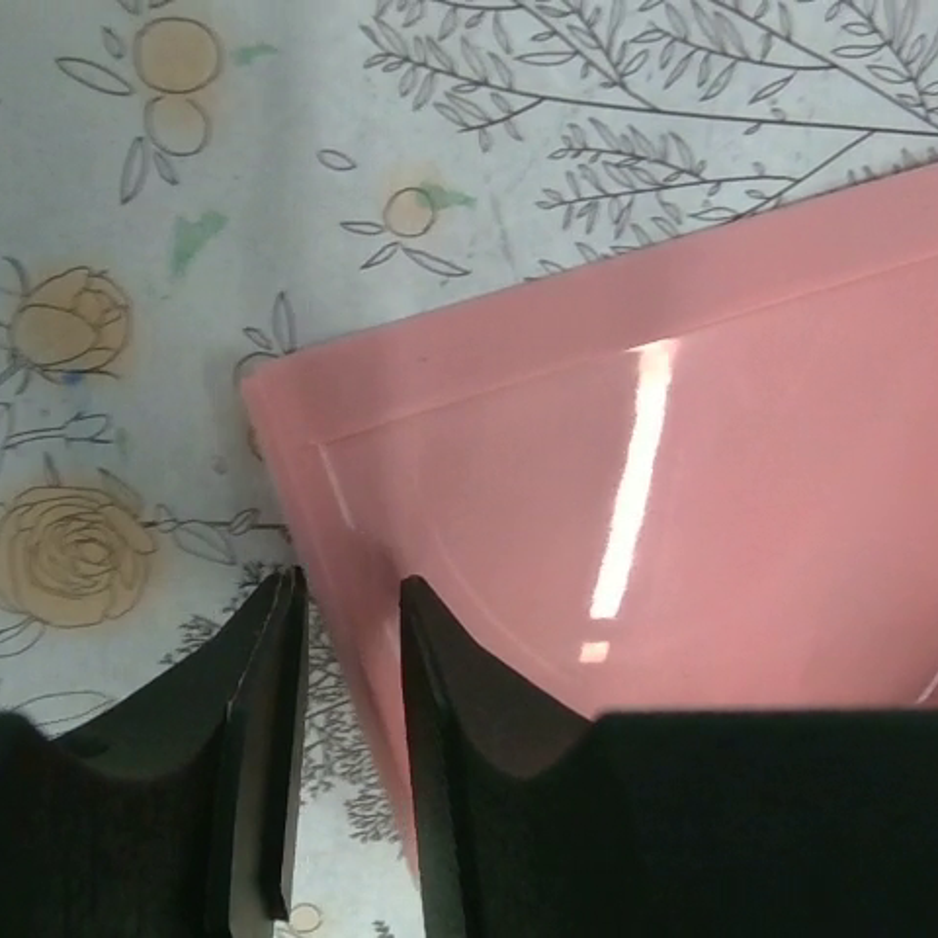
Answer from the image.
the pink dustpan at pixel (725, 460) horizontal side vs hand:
Right.
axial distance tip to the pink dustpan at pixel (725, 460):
2.2 cm.
